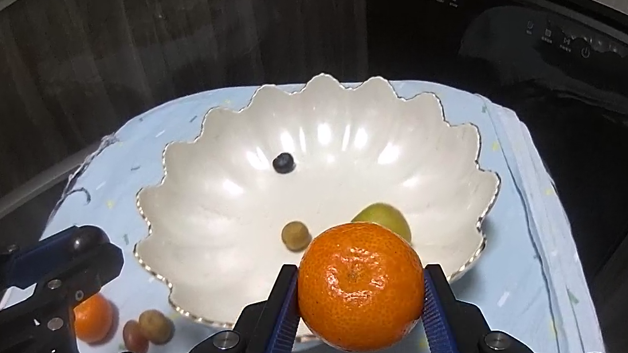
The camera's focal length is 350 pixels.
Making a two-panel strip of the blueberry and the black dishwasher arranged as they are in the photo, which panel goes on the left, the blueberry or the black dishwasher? The blueberry.
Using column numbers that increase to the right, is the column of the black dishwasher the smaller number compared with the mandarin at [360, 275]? No.
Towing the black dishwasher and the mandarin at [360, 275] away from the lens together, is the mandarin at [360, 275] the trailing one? Yes.
